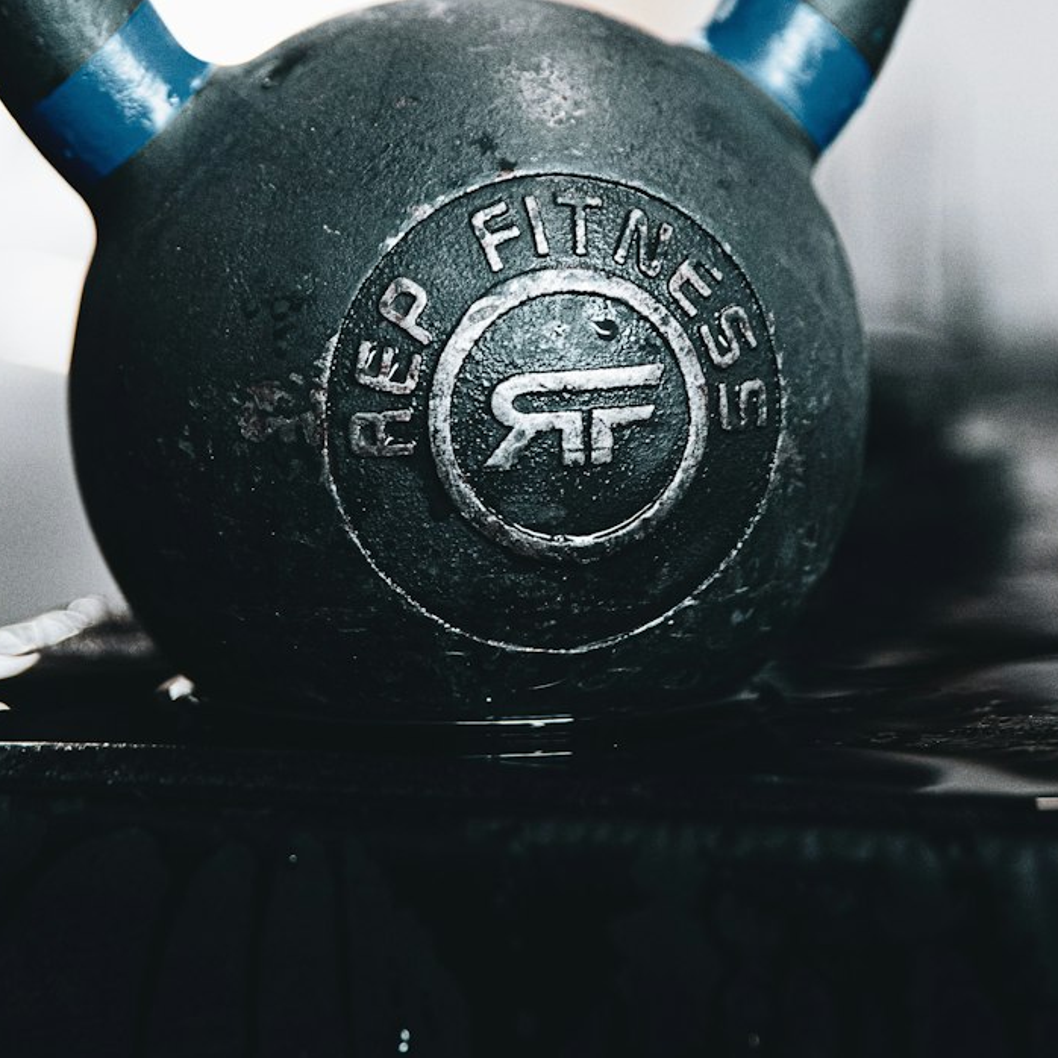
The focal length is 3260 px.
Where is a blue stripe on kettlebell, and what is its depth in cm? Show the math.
Position in the image: (117, 99)
Opposite edges: (49, 161), (176, 40)
Span in pixels = √((176 − 49)² + (161 − 40)²) = 175 px
Real span ≈ 3.3 cm
Distance from the camera = focal length × real span ÷ span in pixels = 3260 × 3.3 ÷ 175 = 61.5 cm
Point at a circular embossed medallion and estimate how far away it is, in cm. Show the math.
Position in the image: (554, 411)
Opposite edges: (481, 638), (626, 188)
Span in pixels = √((626 − 481)² + (638 − 188)²) = 473 px
Real span ≈ 8.3 cm
Distance from the camera = focal length × real span ÷ span in pixels = 3260 × 8.3 ÷ 473 = 57.2 cm
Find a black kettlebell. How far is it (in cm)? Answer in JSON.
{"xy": [440, 179], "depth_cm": 57.8}
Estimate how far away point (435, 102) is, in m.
0.587
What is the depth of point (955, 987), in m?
0.536
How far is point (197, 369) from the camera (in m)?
0.582
